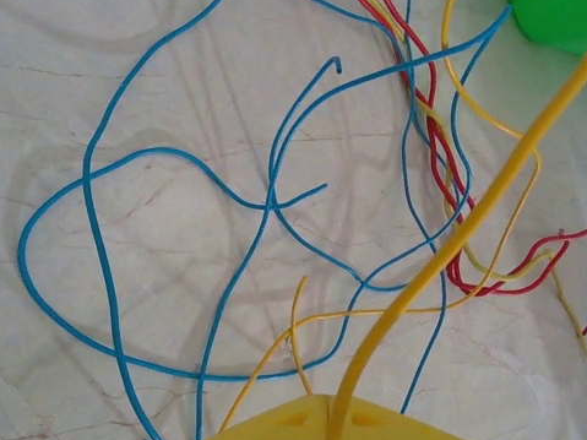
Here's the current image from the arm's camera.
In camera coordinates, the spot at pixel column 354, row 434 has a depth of 7.2cm.
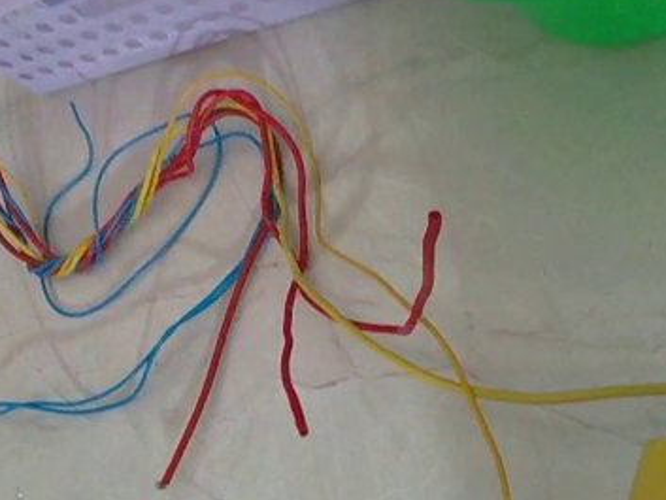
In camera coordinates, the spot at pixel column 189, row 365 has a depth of 30.2cm.
